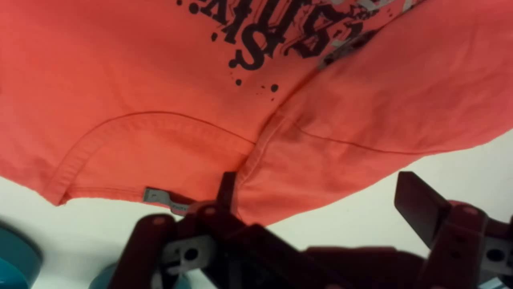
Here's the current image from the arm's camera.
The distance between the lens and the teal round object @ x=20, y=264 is 253 mm.
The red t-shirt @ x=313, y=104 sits 187 mm from the camera.
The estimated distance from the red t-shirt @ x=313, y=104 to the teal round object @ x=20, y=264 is 279 mm.
